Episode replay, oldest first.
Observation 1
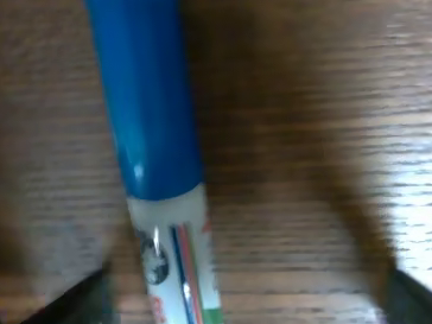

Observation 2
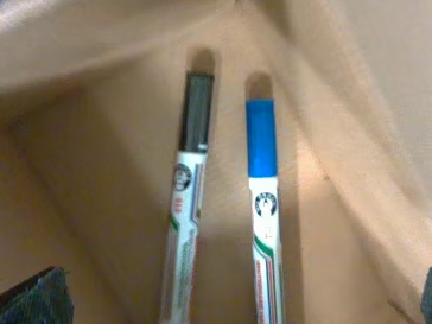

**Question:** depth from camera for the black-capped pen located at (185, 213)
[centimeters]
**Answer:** The depth is 19.5 centimeters.

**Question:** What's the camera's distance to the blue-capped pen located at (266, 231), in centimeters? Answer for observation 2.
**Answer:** Roughly 19.5 centimeters from the viewpoint.

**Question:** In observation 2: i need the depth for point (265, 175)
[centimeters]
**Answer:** It's roughly 19.1 centimeters from the lens.

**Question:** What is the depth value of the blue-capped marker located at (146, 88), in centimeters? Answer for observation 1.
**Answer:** Roughly 6.3 centimeters.

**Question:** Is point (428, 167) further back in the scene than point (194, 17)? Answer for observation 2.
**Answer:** Yep.

